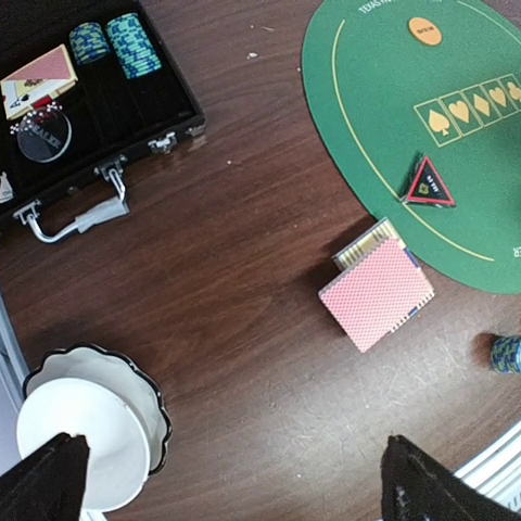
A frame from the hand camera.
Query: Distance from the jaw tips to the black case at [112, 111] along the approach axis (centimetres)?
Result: 31.6 cm.
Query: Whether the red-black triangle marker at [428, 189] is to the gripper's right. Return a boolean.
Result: True
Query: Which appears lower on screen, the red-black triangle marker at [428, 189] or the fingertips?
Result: The fingertips.
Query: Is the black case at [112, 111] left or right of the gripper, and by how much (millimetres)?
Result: Left: 123 mm.
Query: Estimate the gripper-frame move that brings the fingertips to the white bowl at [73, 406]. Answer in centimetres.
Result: Left: 12.3 cm, down: 11.6 cm, forward: 12.7 cm.
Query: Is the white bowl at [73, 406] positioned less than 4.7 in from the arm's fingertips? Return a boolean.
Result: False
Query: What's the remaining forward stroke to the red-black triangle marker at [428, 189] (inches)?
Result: 11.0 in.
